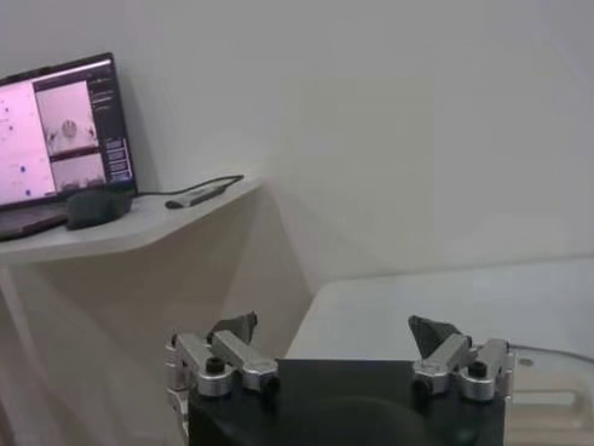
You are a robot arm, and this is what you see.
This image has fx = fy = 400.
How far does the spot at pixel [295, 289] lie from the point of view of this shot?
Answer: 74.8 centimetres
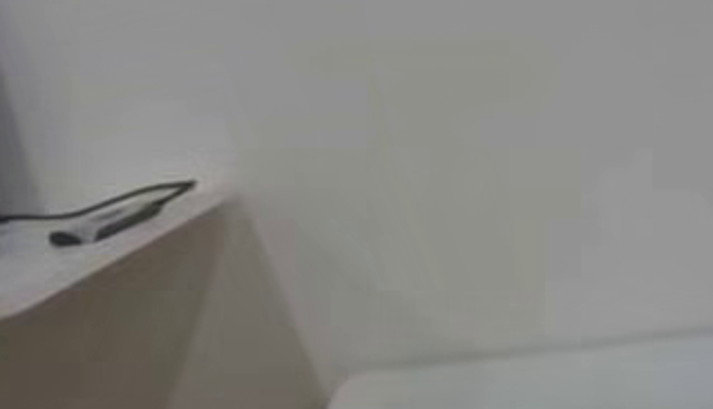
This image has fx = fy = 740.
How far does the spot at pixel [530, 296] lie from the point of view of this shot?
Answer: 67.5 centimetres
